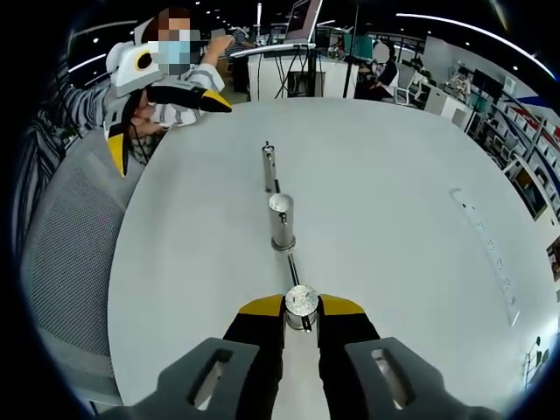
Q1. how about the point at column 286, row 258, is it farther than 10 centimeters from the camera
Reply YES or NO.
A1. YES

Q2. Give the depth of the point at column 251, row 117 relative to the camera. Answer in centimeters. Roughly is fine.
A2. 39

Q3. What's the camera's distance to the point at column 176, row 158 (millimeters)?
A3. 295

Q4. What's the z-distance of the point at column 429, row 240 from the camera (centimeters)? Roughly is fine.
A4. 20

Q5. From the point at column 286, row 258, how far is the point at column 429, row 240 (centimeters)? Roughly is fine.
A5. 19

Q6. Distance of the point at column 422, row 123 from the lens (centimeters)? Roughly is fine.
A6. 46

